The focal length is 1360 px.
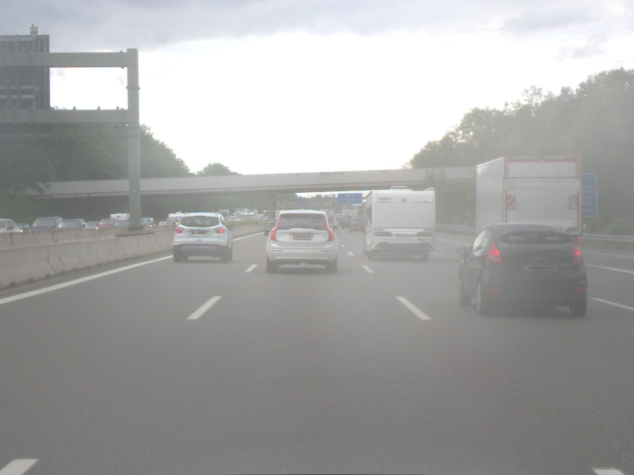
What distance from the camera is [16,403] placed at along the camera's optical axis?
35.5ft

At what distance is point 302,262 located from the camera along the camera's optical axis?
35.2 metres

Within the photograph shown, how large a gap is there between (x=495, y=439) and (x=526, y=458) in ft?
2.40

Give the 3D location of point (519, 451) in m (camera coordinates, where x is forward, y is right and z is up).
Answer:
(9.00, 1.34, -1.41)

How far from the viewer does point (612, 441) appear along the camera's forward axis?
9.37 m

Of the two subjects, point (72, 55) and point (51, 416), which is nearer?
point (51, 416)

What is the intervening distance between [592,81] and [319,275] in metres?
12.4

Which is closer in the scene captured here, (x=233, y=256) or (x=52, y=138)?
(x=233, y=256)

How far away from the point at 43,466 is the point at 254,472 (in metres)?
1.29

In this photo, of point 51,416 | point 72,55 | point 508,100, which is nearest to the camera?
point 51,416

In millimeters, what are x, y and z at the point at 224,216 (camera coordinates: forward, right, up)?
(43759, -2993, 678)

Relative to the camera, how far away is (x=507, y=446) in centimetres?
922

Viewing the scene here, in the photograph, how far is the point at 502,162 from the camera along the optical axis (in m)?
42.7

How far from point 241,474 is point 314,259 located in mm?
27031

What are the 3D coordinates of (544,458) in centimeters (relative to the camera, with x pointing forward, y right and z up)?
(859, 144, -139)

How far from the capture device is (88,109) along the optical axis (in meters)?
69.1

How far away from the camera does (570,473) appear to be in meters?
8.22

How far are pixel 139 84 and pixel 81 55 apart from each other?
328 cm

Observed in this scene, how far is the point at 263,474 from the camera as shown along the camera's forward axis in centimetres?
808

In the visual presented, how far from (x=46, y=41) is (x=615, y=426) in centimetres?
6437

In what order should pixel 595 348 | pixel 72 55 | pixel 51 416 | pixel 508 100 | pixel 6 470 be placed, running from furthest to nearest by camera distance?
pixel 72 55 > pixel 508 100 > pixel 595 348 > pixel 51 416 > pixel 6 470

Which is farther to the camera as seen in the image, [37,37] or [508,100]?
[37,37]

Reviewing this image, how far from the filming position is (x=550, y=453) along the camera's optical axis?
8.98 m
